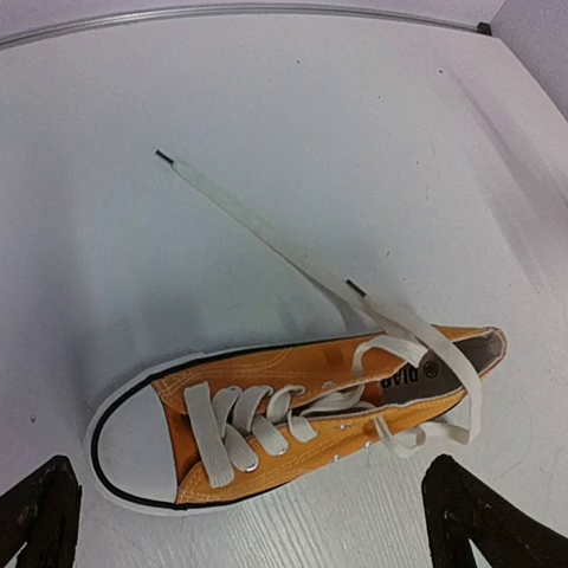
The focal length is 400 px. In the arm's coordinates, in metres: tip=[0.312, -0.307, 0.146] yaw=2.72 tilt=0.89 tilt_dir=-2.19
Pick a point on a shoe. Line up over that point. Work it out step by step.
Shoe: pixel (211, 431)
Going straight down, the gripper lands at: (210, 464)
Error right in the image ≈ 0.000 m
Error up in the image ≈ 0.017 m
Image right, in the arm's axes = (cos(yaw), sin(yaw)) = (cos(2.72), sin(2.72)) = (-0.912, 0.409)
Image up, in the arm's axes = (-sin(yaw), cos(yaw)) = (-0.409, -0.912)
Move = error right * image right + error up * image up = 0.000 * (-0.912, 0.409) + 0.017 * (-0.409, -0.912) = (-0.007, -0.016) m
New position = tip + move = (0.312, -0.307) + (-0.007, -0.016) = (0.305, -0.323) m
Distance to move = sqrt((-0.007)^2 + (-0.016)^2) = 0.017 m
Already lined up (within 0.02 m)? 0.017 < 0.02, so yes
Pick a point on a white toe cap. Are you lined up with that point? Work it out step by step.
White toe cap: pixel (131, 452)
Going straight down, the gripper lands at: (210, 464)
Error right in the image ≈ -0.040 m
Error up in the image ≈ 0.003 m
Image right, in the arm's axes = (cos(yaw), sin(yaw)) = (cos(2.72), sin(2.72)) = (-0.912, 0.409)
Image up, in the arm's axes = (-sin(yaw), cos(yaw)) = (-0.409, -0.912)
Move = error right * image right + error up * image up = -0.040 * (-0.912, 0.409) + 0.003 * (-0.409, -0.912) = (0.035, -0.019) m
New position = tip + move = (0.312, -0.307) + (0.035, -0.019) = (0.347, -0.326) m
Distance to move = sqrt(0.035^2 + (-0.019)^2) = 0.040 m
Lined up (within 0.02 m)? 0.040 >= 0.02, so no
